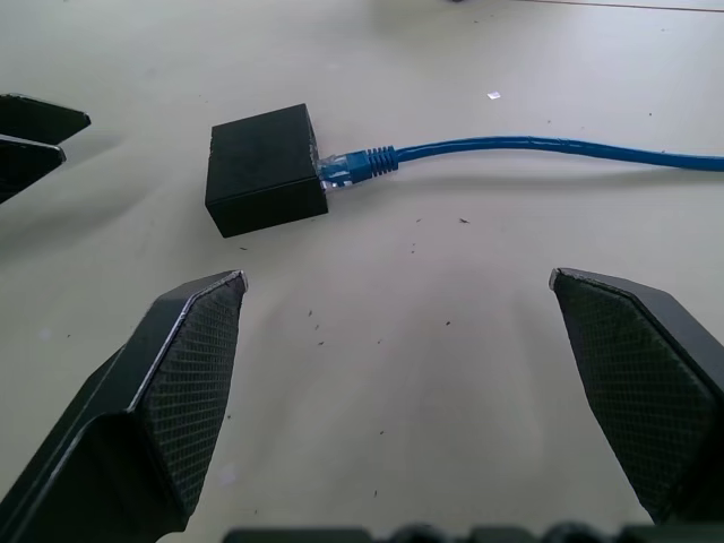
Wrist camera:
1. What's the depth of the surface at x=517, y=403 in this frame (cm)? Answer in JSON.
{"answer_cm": 11.1}
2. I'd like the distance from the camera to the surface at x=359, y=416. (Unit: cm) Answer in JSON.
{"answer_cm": 11.8}
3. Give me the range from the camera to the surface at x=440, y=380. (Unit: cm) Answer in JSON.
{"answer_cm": 12.0}
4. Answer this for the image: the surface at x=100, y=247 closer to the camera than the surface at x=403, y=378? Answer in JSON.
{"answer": false}
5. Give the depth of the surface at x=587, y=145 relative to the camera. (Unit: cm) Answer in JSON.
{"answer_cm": 15.6}
